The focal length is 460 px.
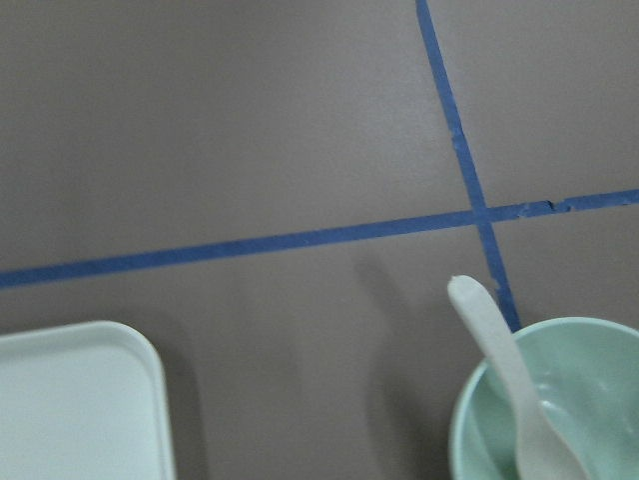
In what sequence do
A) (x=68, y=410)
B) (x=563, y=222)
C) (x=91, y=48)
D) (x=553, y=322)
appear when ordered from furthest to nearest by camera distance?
(x=91, y=48), (x=563, y=222), (x=68, y=410), (x=553, y=322)

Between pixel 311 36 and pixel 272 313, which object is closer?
pixel 272 313

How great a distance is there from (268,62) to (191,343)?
0.644ft

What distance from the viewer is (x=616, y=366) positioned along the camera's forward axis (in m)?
0.238

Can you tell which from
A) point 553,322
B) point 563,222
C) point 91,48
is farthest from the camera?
point 91,48

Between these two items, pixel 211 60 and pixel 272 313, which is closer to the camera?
pixel 272 313

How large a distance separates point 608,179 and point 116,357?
0.331m

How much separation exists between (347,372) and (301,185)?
0.119 metres

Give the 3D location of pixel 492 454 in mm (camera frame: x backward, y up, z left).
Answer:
(-240, -109, -89)

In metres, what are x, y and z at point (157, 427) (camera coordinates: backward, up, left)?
(-0.252, -0.100, 0.088)

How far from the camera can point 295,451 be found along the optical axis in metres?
0.254

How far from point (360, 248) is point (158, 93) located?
0.565 feet

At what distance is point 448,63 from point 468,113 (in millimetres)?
42

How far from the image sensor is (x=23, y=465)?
245mm

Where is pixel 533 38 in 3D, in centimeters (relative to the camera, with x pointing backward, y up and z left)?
(-34.3, 15.1, -15.8)

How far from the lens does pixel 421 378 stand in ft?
0.878

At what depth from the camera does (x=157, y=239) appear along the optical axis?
28.5 centimetres

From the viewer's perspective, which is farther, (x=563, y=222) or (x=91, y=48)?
(x=91, y=48)

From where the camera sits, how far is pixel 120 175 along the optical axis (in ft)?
0.970

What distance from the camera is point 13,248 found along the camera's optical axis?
10.98 inches

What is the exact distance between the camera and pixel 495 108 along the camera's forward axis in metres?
0.323

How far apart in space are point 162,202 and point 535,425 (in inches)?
9.59

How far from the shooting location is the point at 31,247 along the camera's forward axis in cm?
28.0
